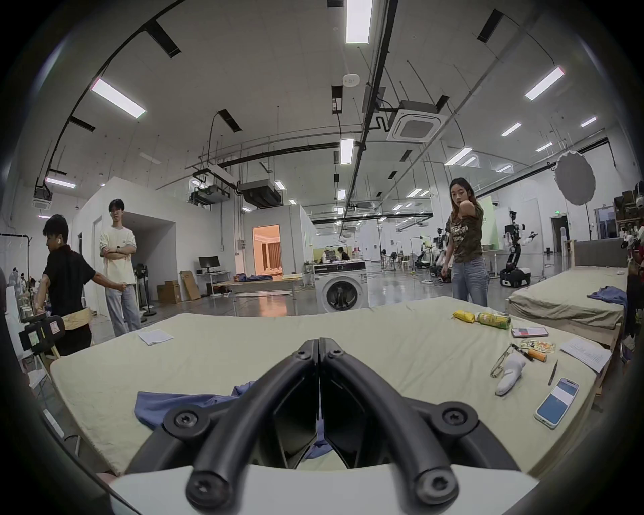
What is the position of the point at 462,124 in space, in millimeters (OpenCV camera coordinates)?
(5093, -4846, 4523)

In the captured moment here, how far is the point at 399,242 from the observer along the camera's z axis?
8.320 metres

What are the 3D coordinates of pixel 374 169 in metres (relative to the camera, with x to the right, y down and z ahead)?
(2.623, -4.477, 8.725)

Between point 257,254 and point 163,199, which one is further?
point 257,254

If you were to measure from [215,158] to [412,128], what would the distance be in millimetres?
6429

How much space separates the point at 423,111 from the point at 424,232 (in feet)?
21.771

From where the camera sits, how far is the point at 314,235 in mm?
8596

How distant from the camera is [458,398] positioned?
10.98 inches

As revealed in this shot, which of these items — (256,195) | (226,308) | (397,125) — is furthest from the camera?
(256,195)

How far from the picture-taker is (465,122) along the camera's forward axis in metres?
4.390

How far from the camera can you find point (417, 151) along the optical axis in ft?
22.875

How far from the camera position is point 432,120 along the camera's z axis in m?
2.605

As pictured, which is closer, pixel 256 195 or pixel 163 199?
pixel 163 199

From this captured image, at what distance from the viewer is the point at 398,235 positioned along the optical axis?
8.346 metres

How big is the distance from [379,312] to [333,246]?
24.258 ft

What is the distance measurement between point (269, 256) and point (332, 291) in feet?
20.131

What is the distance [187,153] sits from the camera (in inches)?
210.36
